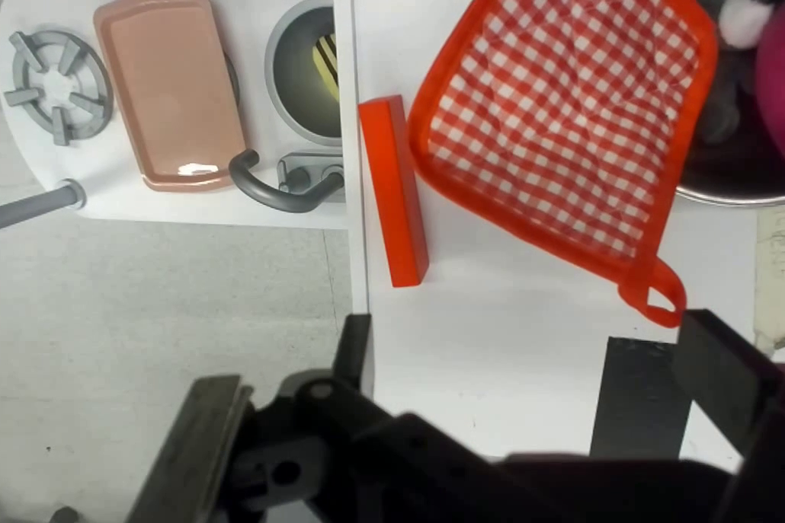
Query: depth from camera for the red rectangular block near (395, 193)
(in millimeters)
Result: 263 millimeters.
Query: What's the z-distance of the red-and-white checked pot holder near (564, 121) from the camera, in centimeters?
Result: 20.7 centimeters.
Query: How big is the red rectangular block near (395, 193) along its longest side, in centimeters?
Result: 8.9 centimeters.
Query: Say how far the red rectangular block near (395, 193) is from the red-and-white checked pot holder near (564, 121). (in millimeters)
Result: 88 millimeters.
